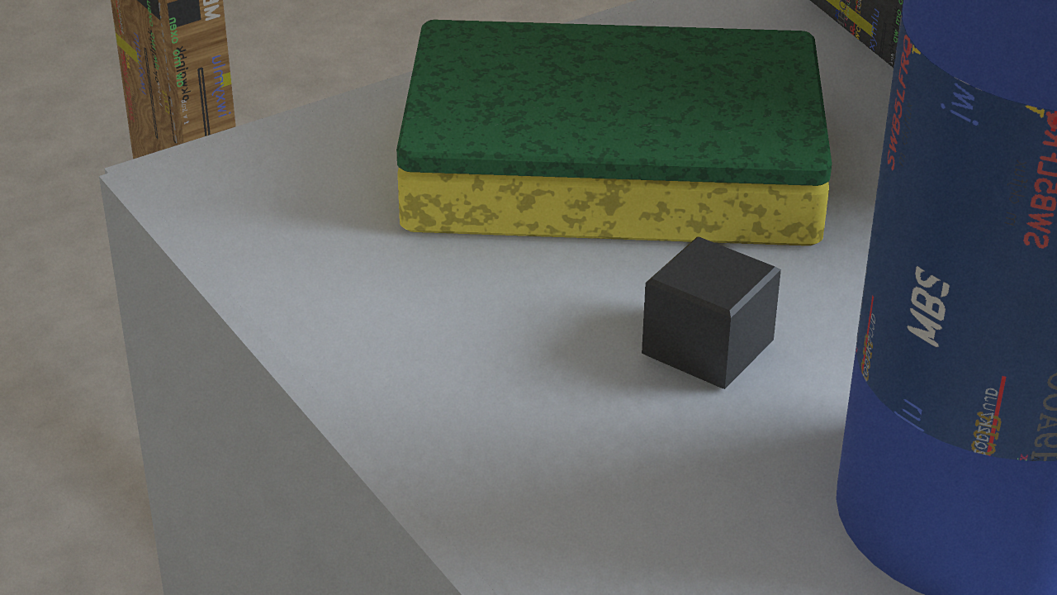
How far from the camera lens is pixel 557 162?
0.467 m

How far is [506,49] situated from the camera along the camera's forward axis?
51.0cm

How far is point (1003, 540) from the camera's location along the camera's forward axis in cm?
36.7

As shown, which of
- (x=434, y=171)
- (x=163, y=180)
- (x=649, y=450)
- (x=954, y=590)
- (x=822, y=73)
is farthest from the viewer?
(x=822, y=73)

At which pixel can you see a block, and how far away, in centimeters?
[710,311], 42.3 centimeters

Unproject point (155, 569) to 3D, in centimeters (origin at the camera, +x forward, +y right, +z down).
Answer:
(211.3, -41.5, 30.3)

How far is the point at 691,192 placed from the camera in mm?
470

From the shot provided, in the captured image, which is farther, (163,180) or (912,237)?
(163,180)

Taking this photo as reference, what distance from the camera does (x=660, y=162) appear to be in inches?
18.34

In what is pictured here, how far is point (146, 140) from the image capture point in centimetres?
179.0

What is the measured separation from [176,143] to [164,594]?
1.172 metres

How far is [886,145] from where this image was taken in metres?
0.350

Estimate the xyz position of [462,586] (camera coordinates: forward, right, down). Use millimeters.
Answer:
(383, -13, 58)

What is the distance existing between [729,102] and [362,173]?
0.099 metres

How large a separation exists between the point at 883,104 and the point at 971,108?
0.219m

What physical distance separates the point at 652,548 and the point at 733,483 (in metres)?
0.027

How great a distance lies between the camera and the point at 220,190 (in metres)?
0.499

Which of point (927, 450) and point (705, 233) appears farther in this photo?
point (705, 233)
